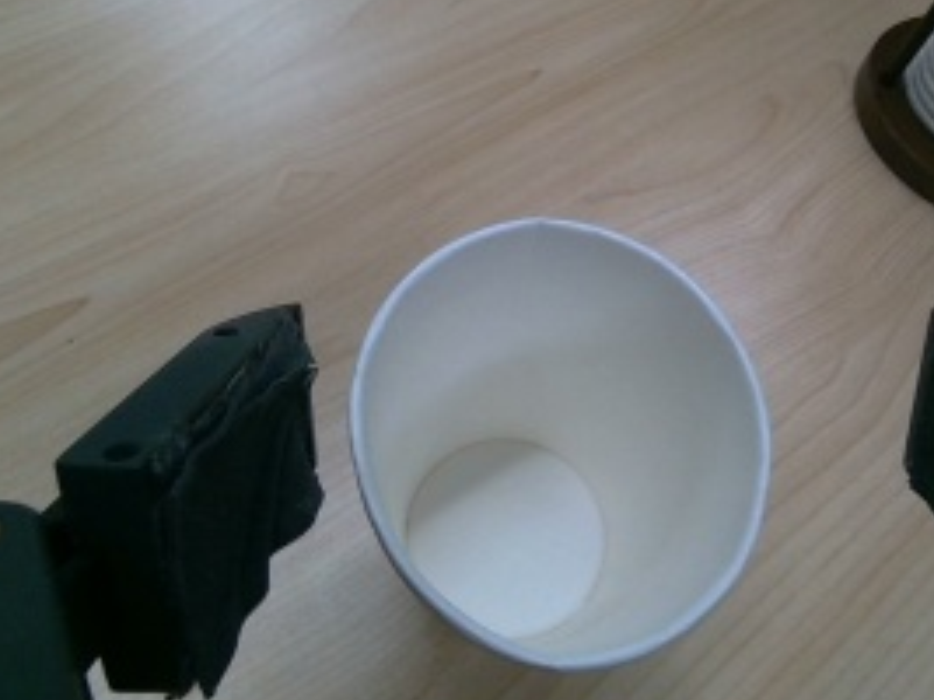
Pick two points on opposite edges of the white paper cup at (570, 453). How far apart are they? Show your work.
Physical span ≈ 7.4 cm
Edge pixels: (401, 284), (718, 601)
Apparent span = sqrt((718 - 401)^2 + (601 - 284)^2) = 448 px
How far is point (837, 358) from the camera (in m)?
0.25
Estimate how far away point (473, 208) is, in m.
0.25
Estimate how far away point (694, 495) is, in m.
0.15
